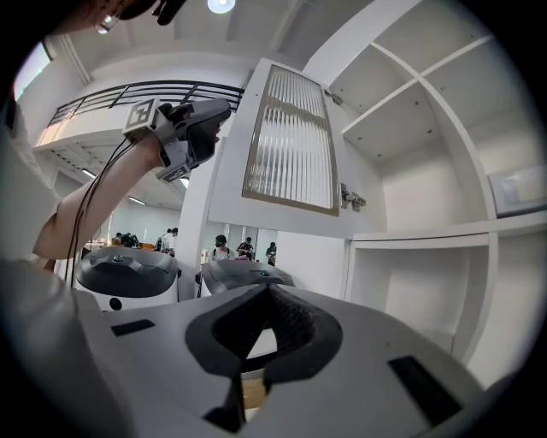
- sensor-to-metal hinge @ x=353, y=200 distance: 284 mm.
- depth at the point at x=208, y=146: 225 mm.
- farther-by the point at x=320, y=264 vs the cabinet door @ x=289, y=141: 383 mm.
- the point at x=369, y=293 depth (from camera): 271 mm.
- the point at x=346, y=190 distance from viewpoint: 283 mm.
